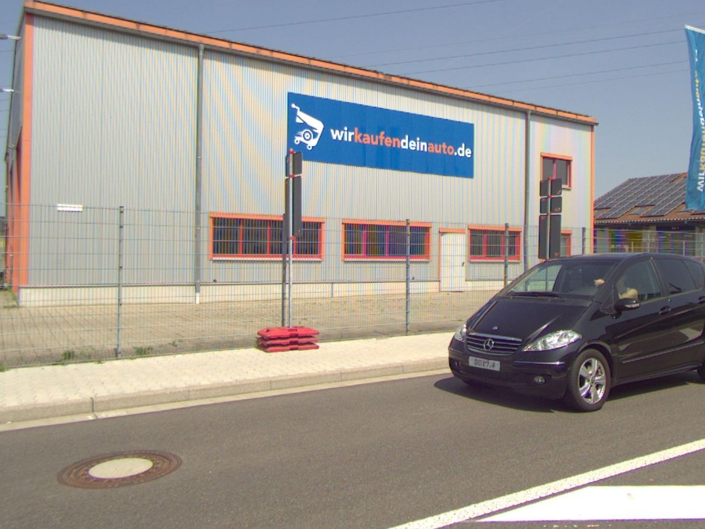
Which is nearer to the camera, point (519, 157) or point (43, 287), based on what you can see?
point (43, 287)

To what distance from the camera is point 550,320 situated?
265 inches

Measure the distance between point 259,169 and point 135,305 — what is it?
5.62 meters

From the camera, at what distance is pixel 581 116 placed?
26152 millimetres

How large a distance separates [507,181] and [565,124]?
4.41 m

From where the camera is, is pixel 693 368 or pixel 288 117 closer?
pixel 693 368

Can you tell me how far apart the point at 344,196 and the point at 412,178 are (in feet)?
9.62

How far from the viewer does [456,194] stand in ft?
74.0

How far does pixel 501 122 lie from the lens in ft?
77.8

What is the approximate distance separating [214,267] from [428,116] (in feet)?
31.8

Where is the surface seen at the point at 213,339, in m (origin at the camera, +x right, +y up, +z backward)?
(-2.33, -1.20, -9.92)

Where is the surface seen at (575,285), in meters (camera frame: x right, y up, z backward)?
(2.79, -0.25, -7.36)

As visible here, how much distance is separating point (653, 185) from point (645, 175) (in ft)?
14.1

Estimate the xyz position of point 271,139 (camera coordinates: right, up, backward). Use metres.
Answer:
(-2.54, 3.80, -18.40)

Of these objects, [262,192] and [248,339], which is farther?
[262,192]

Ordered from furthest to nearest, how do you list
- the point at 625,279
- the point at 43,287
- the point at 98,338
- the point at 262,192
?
the point at 262,192 → the point at 43,287 → the point at 98,338 → the point at 625,279

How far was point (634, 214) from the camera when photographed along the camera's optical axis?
154ft

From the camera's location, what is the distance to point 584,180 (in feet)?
87.0

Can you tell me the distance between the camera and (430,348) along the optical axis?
9.05m

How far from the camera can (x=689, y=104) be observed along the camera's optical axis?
16376 mm

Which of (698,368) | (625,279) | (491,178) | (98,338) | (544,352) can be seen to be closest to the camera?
(544,352)

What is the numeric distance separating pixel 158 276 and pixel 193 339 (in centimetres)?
757

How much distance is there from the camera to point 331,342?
370 inches
